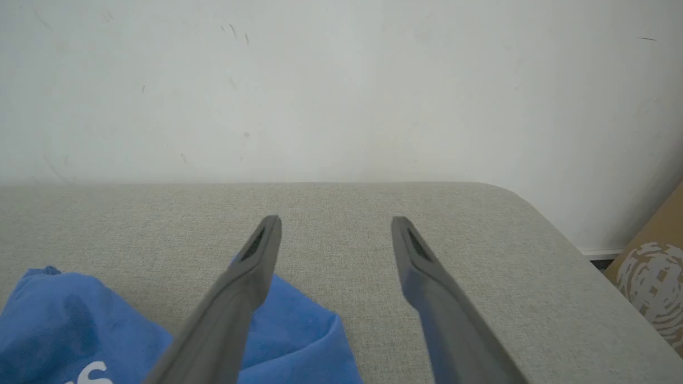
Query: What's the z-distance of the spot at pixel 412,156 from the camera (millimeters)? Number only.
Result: 540
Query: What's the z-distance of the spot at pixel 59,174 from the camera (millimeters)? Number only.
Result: 522
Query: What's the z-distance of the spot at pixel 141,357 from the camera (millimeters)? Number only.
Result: 176
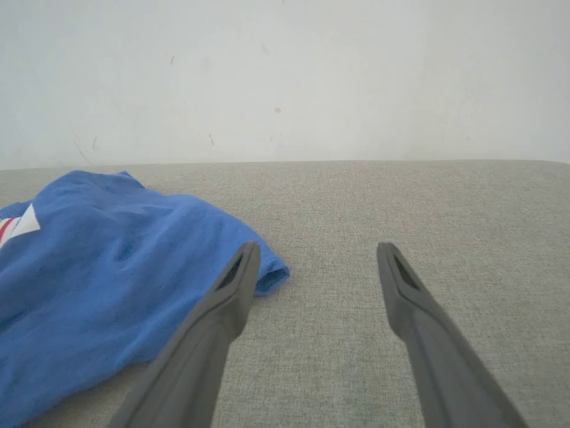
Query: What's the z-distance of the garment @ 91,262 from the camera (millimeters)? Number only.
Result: 186
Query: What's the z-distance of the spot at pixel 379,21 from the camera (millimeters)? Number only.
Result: 386
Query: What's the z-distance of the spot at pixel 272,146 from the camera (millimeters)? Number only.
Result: 532
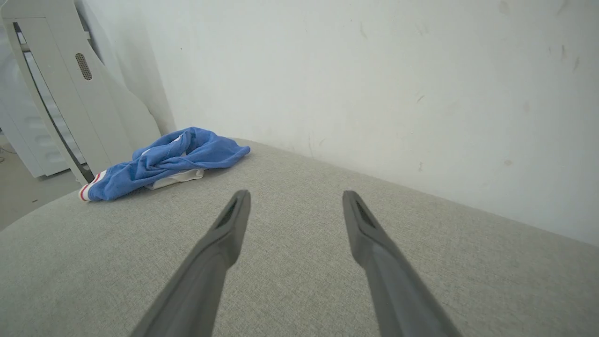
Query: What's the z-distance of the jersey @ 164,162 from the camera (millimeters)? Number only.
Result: 369
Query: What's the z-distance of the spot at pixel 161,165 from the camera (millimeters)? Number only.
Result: 363
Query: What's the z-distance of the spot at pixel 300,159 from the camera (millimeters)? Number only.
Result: 483
